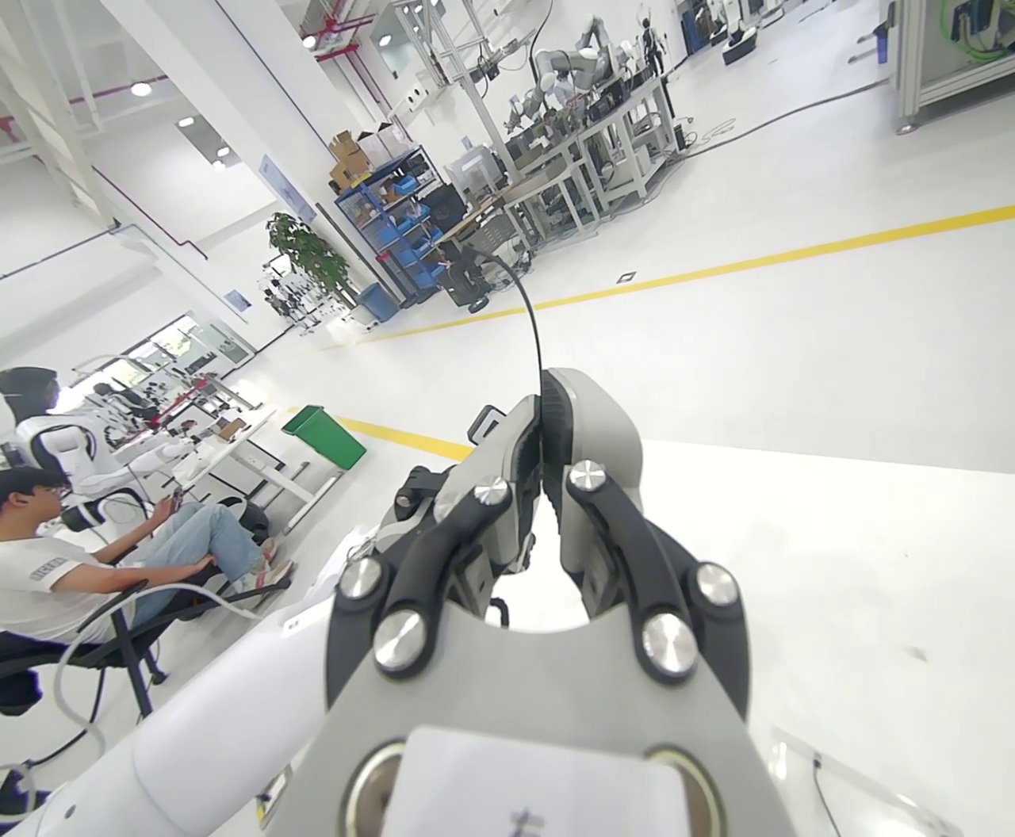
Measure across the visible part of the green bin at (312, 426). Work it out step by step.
Physical size ≈ 52.5 cm
Edges: (296, 413), (352, 466)
Size in pixels = √((352 − 296)² + (466 − 413)²) = 77 px
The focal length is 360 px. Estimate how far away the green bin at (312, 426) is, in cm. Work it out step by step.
Depth = focal length × physical size / size in pixels = 360 × 52.5 / 77 = 245.5 cm
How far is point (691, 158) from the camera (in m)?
3.751
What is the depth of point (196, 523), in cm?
180.3
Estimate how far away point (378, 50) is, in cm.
635.5
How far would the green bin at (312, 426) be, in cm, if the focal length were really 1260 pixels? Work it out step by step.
Depth = focal length × physical size / size in pixels = 1260 × 52.5 / 77 = 859.1 cm
